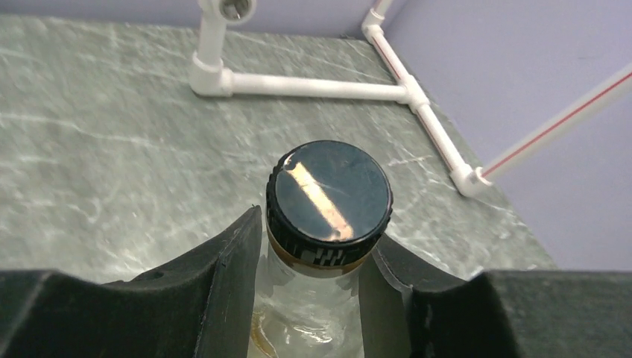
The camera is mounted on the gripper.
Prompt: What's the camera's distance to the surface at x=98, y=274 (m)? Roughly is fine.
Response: Close to 0.26 m.

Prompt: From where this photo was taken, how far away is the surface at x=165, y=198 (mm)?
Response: The camera is 311 mm from the surface at x=165, y=198.

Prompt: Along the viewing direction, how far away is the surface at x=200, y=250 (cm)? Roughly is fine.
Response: Looks like 10 cm.

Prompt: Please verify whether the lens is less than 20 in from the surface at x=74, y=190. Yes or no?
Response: yes

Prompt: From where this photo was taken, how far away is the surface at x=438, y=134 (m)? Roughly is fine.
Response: Somewhere near 0.54 m.

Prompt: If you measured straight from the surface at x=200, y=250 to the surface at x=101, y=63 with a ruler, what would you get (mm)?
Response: About 370 mm, straight-line.

